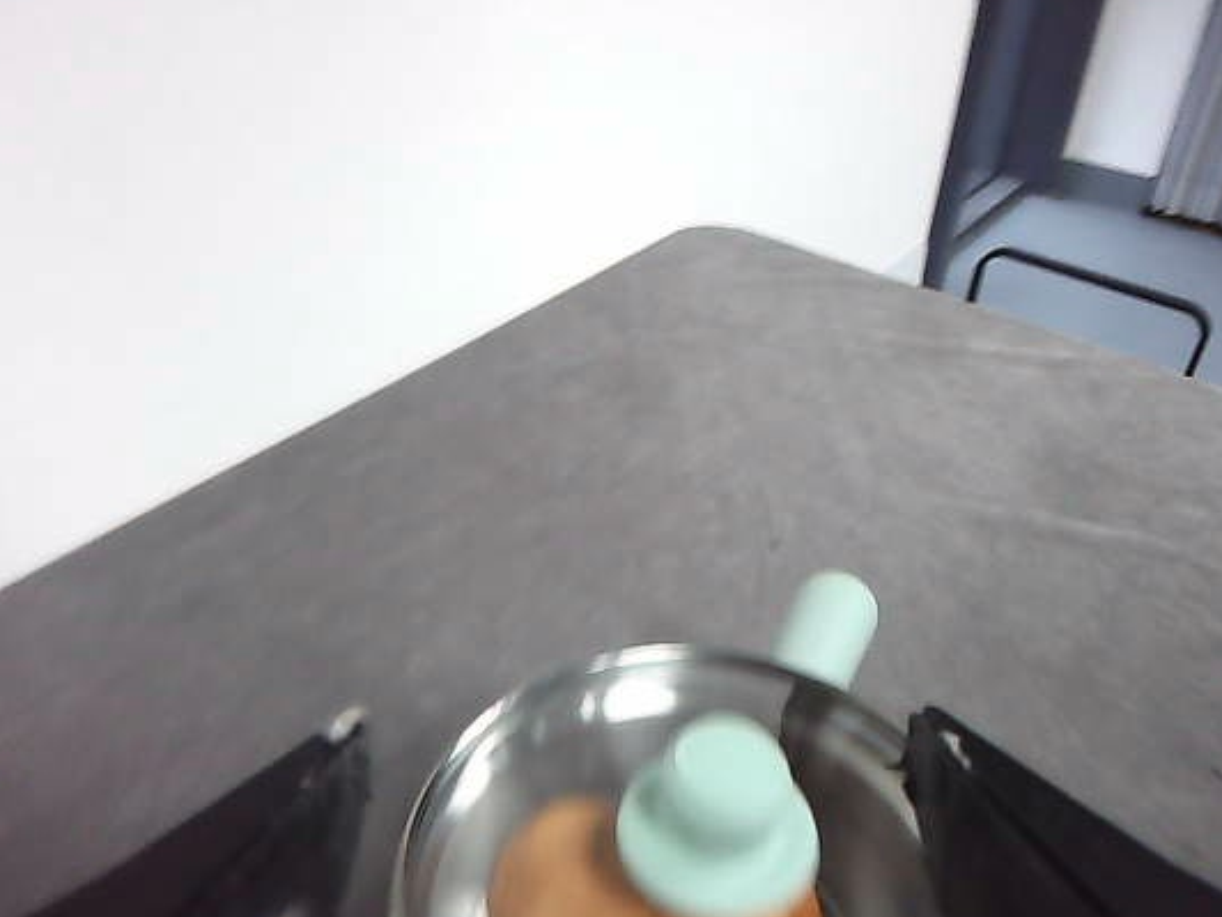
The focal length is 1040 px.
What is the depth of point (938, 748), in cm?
10.7
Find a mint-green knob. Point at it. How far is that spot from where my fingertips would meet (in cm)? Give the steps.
Where the fingertips would meet: at (647, 746), depth ≈ 12.3 cm
Mint-green knob: at (717, 828), depth ≈ 23.9 cm
Forward = object depth − fingertip depth = 23.9 − 12.3 = 11.6 cm
Right of the fingertips ≈ 1.7 cm
Down from the fingertips ≈ 4.6 cm
Distance = √(forward² + right² + down²) = √(11.6² + 1.7² + 4.6²) = 12.6 cm
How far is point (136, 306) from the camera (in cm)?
52.6
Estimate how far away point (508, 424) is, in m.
0.665
